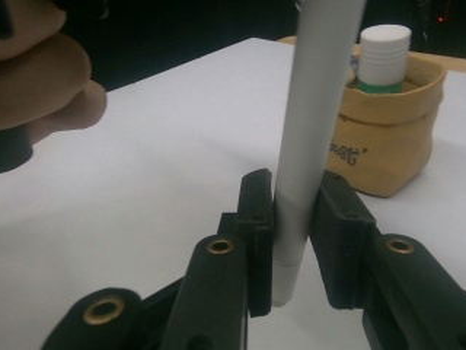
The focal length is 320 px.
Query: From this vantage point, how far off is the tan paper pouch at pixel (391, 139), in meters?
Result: Approx. 0.191 m.
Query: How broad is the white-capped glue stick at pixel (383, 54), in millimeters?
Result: Approx. 24 mm.
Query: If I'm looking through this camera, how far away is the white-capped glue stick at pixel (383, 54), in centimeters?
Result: Approx. 16.8 cm.
